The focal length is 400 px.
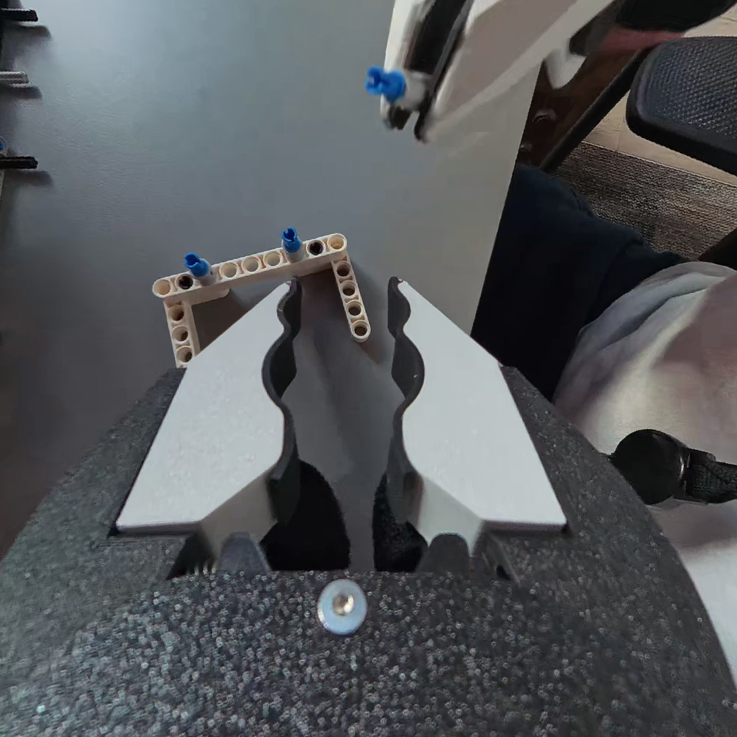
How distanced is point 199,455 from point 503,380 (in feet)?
0.217

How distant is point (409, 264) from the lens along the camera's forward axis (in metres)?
0.160

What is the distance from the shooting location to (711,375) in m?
0.183

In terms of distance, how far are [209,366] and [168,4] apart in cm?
18.8

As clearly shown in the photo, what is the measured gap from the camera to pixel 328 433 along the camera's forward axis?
0.152 meters

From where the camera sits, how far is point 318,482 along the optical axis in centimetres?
15.0

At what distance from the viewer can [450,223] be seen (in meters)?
0.163

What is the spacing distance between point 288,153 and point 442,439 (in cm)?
14.1

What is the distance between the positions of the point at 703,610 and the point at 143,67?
0.241m

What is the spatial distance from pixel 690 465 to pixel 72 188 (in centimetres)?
26.9

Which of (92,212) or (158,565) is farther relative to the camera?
(92,212)

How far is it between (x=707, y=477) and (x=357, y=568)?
0.431 ft

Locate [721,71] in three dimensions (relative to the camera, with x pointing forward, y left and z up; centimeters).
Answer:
(23.1, -20.9, 17.6)

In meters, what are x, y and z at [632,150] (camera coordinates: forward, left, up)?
(0.972, -0.651, 0.543)

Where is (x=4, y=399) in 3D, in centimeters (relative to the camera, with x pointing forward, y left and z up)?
(14.4, 13.5, -1.1)

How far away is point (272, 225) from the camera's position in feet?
0.517

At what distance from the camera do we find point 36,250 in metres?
0.149

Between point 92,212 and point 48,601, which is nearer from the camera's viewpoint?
point 48,601

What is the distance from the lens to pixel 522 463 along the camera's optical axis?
7.6cm

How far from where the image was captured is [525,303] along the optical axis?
0.316m
